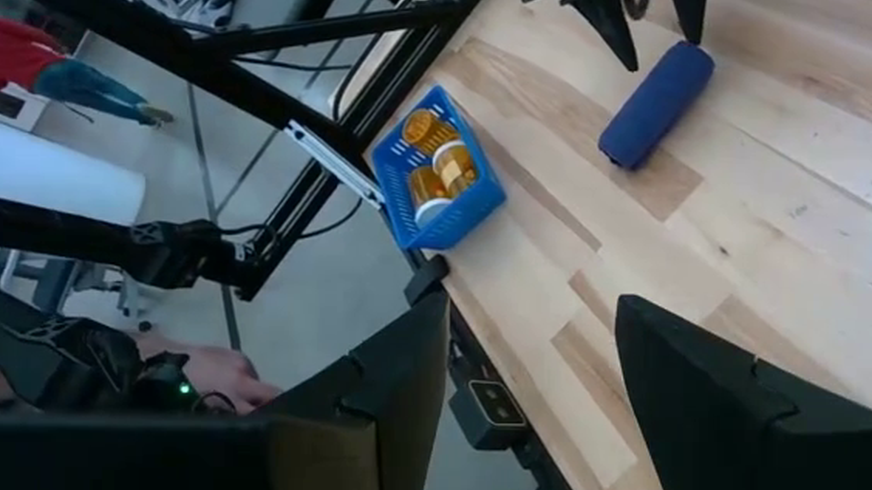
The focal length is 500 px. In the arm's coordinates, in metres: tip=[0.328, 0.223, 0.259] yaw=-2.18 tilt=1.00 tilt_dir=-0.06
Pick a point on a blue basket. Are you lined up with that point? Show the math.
Blue basket: pixel (436, 167)
Spot straight below the gripper: (793, 409)
Offset right in the picture ≈ -0.264 m
Offset up in the picture ≈ 0.252 m
Picture right, in the arm's axes = (cos(yaw), sin(yaw)) = (cos(-2.18), sin(-2.18)) = (-0.572, -0.820)
Picture up, in the arm's axes = (-sin(yaw), cos(yaw)) = (0.820, -0.572)
Move = offset right · picture right + offset up · picture up = -0.264 · (-0.572, -0.820) + 0.252 · (0.820, -0.572) = (0.358, 0.072) m
Target = tip + move = (0.328, 0.223) + (0.358, 0.072) = (0.686, 0.295) m
Distance to move = √(0.358² + 0.072²) = 0.365 m
Lined up (within 0.02 m)? 0.365 ≥ 0.02, so no
